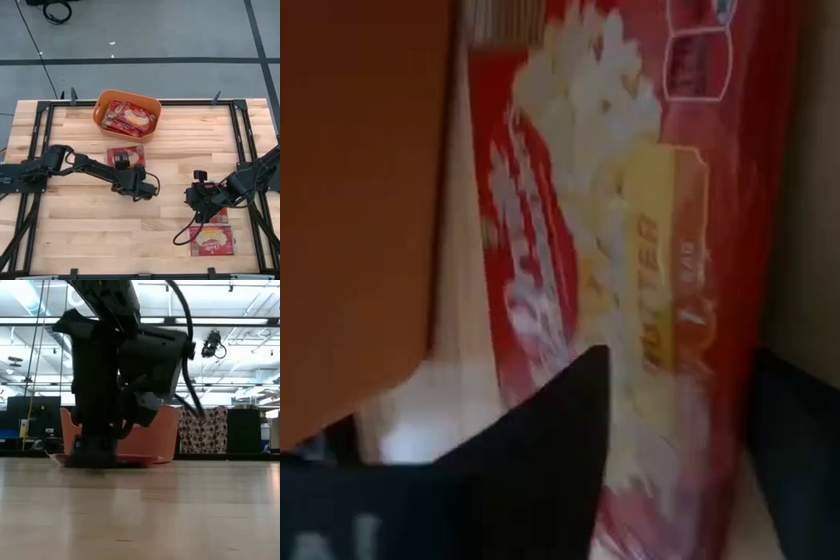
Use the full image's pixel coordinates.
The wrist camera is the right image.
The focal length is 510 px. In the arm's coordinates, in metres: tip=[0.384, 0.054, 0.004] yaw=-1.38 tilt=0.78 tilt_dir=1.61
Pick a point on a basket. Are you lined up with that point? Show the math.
Basket: at (305, 234)
Spot straight below the gripper: (681, 372)
Offset right in the image ≈ -0.120 m
Offset up in the image ≈ 0.023 m
Image right, in the arm's axes = (cos(yaw), sin(yaw)) = (cos(-1.38), sin(-1.38)) = (0.190, -0.982)
Image up, in the arm's axes = (-sin(yaw), cos(yaw)) = (0.982, 0.190)
Move = offset right × image right + offset up × image up = -0.120 × (0.190, -0.982) + 0.023 × (0.982, 0.190) = (0.000, 0.122) m
Target = tip + move = (0.384, 0.054) + (0.000, 0.122) = (0.384, 0.176) m
Distance to move = √(0.000² + 0.122²) = 0.122 m
Lined up (within 0.02 m)? 0.122 ≥ 0.02, so no
